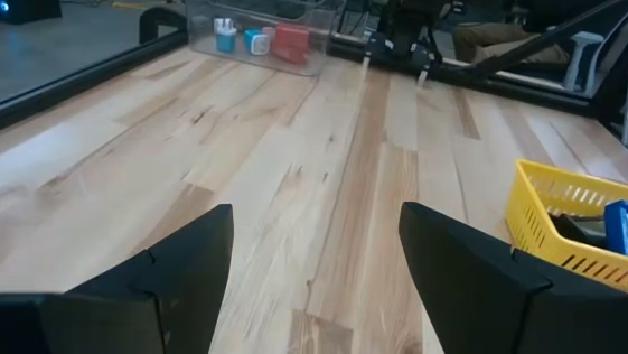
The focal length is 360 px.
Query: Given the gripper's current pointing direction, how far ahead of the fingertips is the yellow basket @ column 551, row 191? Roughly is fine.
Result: Looks like 21 centimetres.
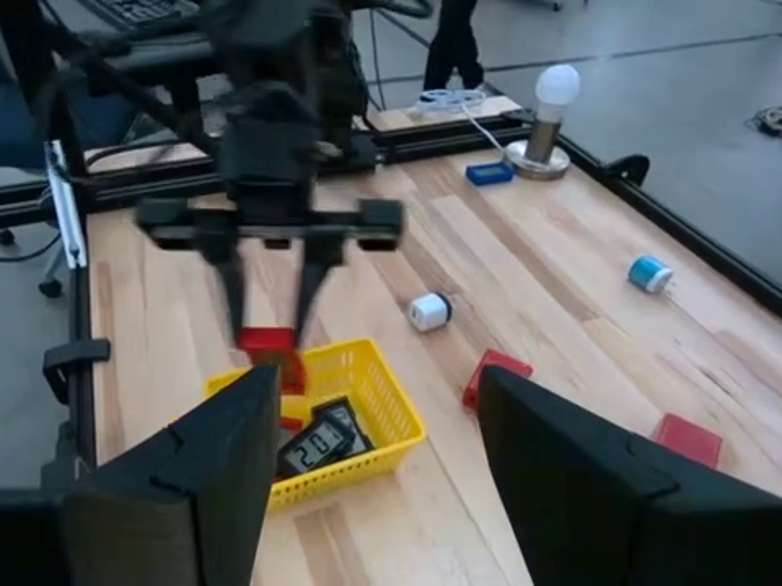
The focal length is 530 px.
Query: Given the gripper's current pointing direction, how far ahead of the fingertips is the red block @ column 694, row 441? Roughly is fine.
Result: Looks like 27 centimetres.
